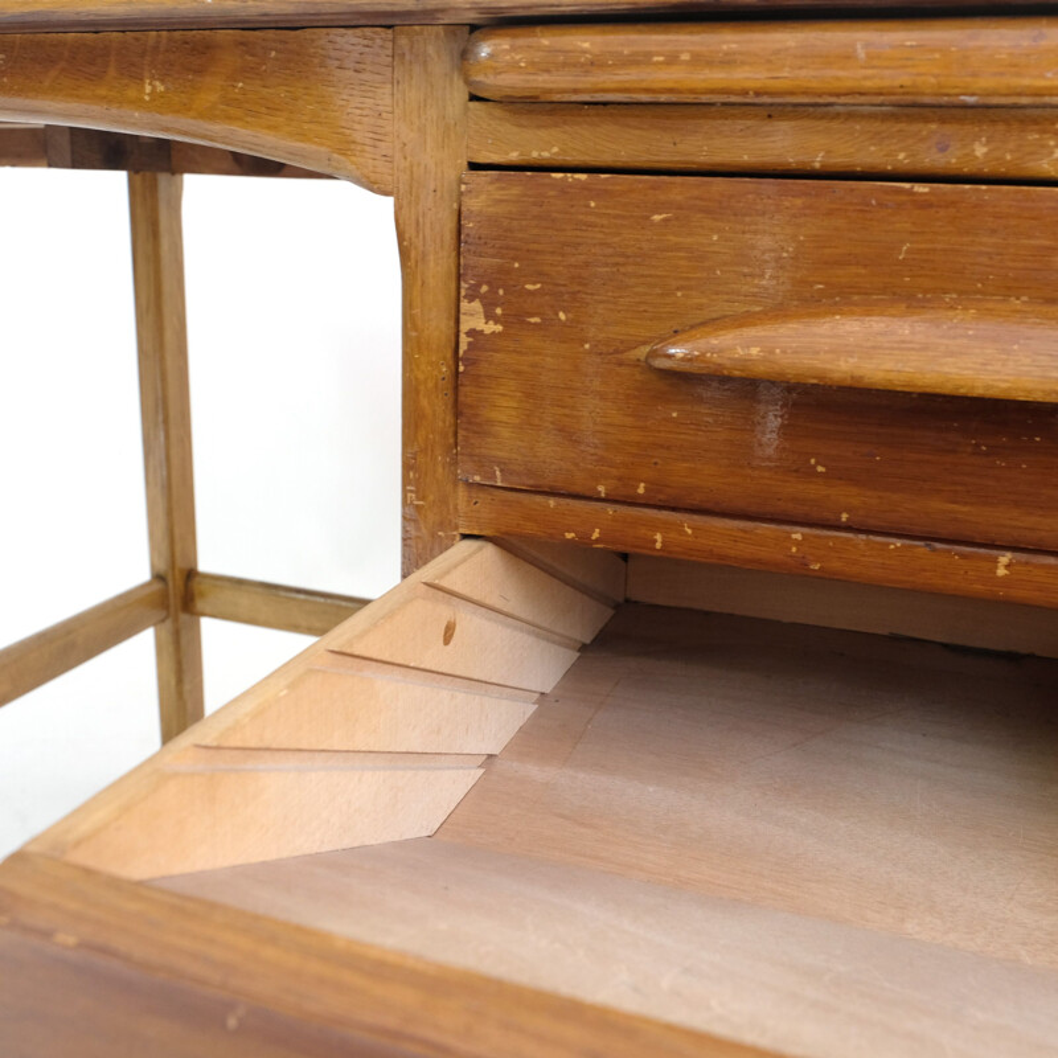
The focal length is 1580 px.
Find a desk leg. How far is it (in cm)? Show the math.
Position in the image: (168, 435)
Opposite edges: (152, 173), (180, 729)
Apparent span = √((180 - 152)² + (729 - 173)²) = 557 px
Real span ≈ 50.0 cm
Depth = focal length · real span / apparent span = 1580 · 50.0 / 557 = 141.8 cm
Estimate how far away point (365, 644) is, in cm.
70.4
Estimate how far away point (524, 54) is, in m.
0.736
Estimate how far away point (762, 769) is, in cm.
81.7
